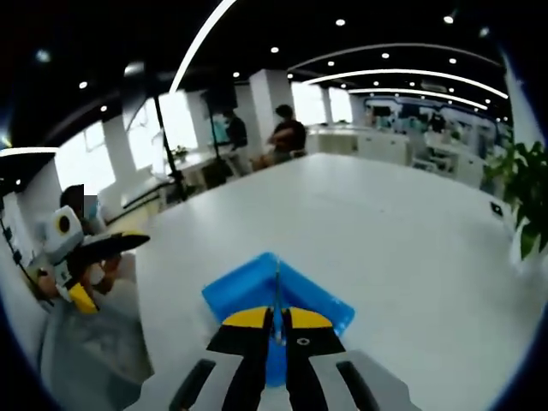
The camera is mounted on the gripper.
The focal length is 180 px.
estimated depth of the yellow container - Yellow container not found
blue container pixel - (235, 295)
